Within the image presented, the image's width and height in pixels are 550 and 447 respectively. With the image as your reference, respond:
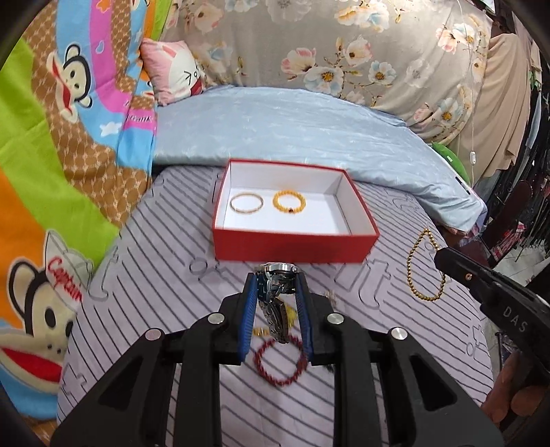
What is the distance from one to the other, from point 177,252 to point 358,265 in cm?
27.9

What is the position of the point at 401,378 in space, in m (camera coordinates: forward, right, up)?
(0.041, 0.037, -0.046)

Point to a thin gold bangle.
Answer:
(246, 203)

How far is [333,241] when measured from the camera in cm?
27.1

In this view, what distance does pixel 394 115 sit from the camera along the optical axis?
3.379ft

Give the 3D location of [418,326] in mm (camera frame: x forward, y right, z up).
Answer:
(239, 219, -157)

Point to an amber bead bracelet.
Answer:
(289,202)

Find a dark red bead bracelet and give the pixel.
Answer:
(280, 361)

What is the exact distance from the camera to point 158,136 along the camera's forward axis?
0.484 metres

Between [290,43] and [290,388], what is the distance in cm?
126.1

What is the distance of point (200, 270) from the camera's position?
27.4cm

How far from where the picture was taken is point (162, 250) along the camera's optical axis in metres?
0.284

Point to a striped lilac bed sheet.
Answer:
(172, 248)

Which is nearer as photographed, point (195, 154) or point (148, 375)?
point (148, 375)

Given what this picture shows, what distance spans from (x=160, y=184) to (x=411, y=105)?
4.451 ft

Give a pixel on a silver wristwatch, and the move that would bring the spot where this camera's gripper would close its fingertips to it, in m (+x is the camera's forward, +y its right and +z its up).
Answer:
[279, 275], offset (-0.010, 0.003, 0.004)

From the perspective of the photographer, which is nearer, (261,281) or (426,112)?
(261,281)

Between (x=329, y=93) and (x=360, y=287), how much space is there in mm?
1144

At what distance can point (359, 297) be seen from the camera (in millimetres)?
273

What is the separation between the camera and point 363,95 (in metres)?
1.004

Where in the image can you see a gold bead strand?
(425, 266)

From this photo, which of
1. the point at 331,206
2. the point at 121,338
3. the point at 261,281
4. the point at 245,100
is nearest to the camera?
the point at 261,281

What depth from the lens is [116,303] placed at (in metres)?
0.207
